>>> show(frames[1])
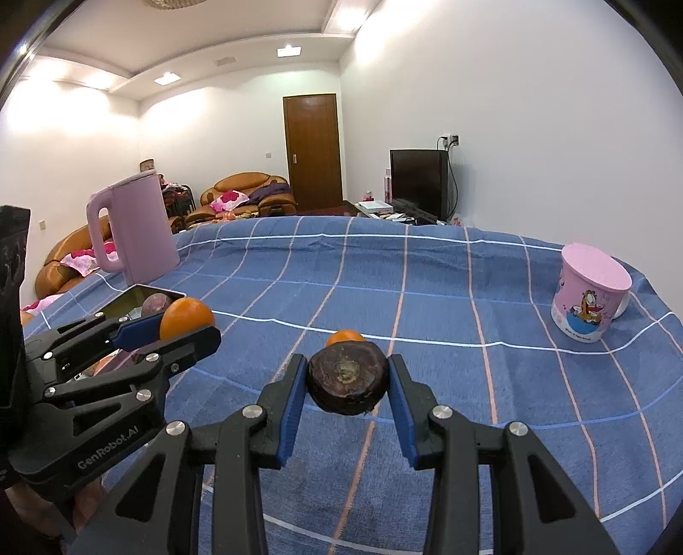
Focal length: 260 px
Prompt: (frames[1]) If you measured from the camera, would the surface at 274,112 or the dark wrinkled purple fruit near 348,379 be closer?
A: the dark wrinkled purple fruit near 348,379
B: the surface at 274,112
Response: A

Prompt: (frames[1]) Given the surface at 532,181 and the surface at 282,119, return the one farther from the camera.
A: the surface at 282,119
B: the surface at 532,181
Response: A

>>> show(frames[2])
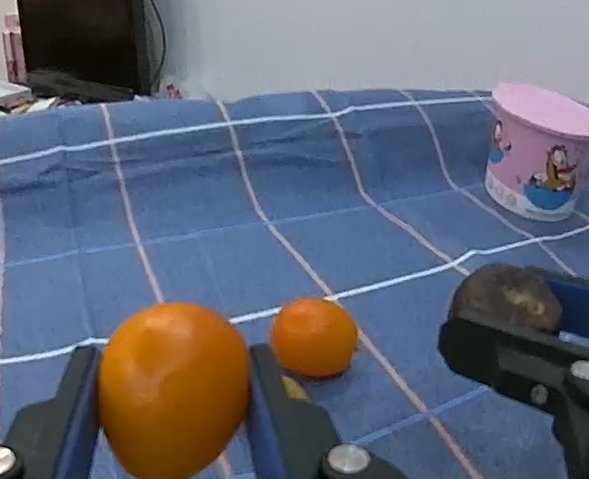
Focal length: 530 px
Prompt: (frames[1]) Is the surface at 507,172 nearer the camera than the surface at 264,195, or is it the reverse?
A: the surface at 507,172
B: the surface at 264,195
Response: A

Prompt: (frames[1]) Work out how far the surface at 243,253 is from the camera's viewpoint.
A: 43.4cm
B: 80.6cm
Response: A

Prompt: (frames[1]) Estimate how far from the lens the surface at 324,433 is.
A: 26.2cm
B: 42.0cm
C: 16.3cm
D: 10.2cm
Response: C

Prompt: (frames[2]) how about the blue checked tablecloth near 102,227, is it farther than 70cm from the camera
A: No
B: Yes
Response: A

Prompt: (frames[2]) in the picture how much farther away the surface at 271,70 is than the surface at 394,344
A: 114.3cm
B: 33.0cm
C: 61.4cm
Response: A

